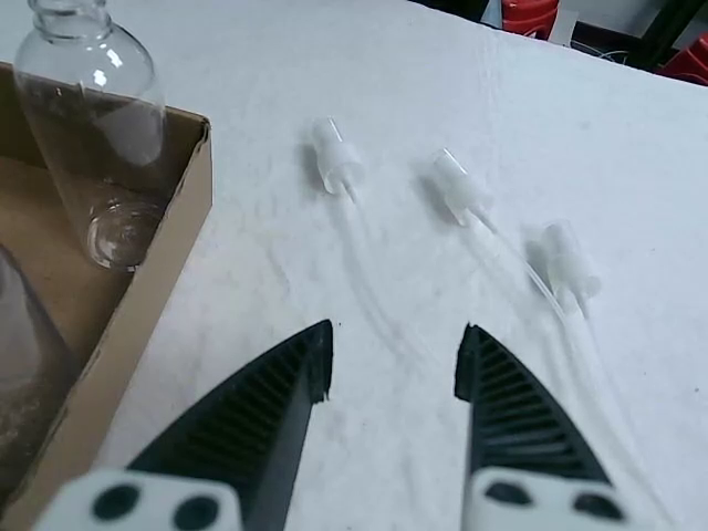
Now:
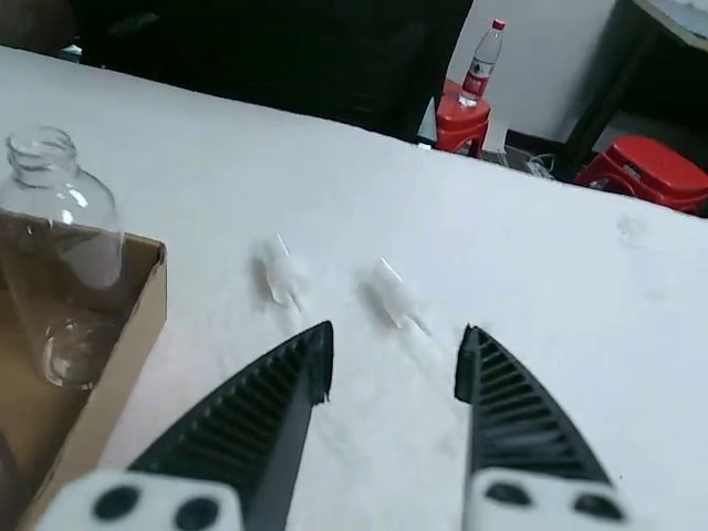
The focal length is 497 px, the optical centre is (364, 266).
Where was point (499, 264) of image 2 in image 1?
[573, 162]
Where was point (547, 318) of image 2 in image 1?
[623, 222]
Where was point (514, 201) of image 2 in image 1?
[595, 91]
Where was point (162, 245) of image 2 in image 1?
[205, 119]
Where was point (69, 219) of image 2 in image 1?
[102, 80]
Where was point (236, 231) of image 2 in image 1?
[283, 116]
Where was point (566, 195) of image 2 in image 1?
[655, 85]
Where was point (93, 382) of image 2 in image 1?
[141, 267]
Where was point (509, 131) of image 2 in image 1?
[578, 23]
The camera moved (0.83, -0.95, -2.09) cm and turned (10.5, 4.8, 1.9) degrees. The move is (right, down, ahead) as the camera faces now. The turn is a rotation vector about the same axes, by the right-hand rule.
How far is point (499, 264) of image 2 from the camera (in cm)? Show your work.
Match in image 1: (573, 162)
Lens distortion: small
Without the rotation = (573, 162) rotated by (-10.5, -4.8, -1.9) degrees = (520, 250)
Disparity in x = 520 - 499 = 21 px
Pixels from centre = 520 - 364 = 156 px
Depth = (focal length · move right - pixels from centre · move ahead) / disparity = (497 · 0.83 - 156 · (-2.09)) / 21 = (412.51 - (-326.04)) / 21 = 738.55 / 21 = 35.2 cm
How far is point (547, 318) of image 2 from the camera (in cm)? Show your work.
Match in image 1: (623, 222)
Lens distortion: small
Without the rotation = (623, 222) rotated by (-10.5, -4.8, -1.9) degrees = (572, 306)
Disparity in x = 572 - 547 = 25 px
Pixels from centre = 572 - 364 = 208 px
Depth = (focal length · move right - pixels from centre · move ahead) / disparity = (497 · 0.83 - 208 · (-2.09)) / 25 = (412.51 - (-434.72)) / 25 = 847.23 / 25 = 33.9 cm
